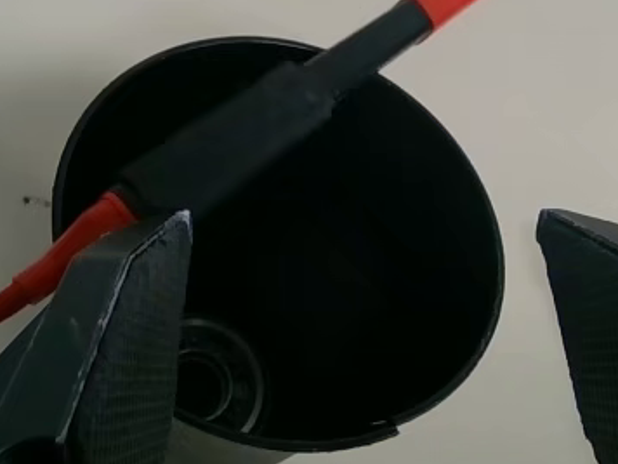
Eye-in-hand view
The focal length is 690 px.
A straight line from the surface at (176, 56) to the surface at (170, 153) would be 3.5 centimetres long.
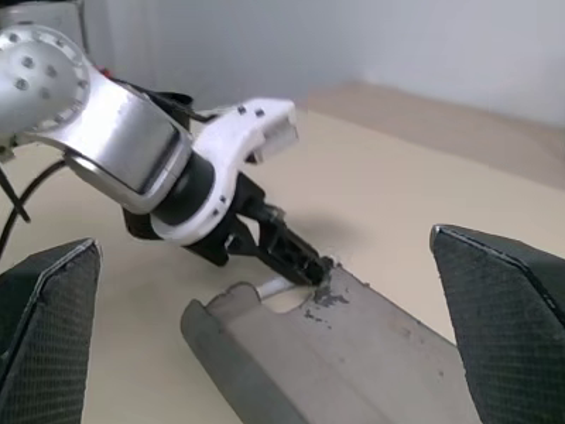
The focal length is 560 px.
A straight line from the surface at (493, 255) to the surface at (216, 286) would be 34.6 centimetres long.
